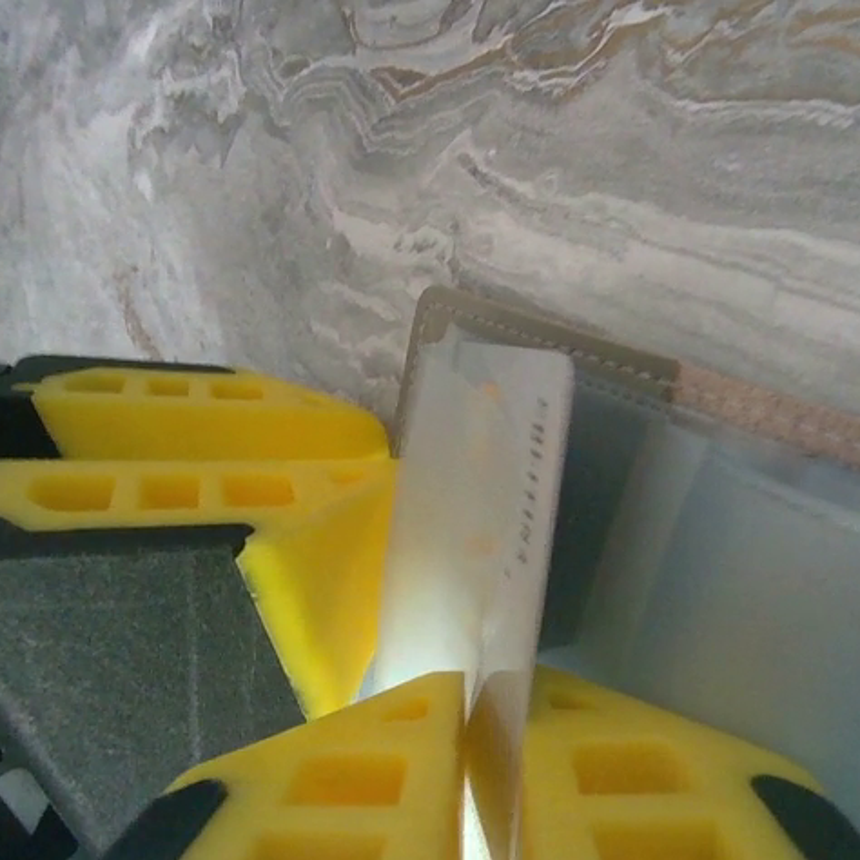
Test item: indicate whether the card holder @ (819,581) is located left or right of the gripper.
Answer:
right
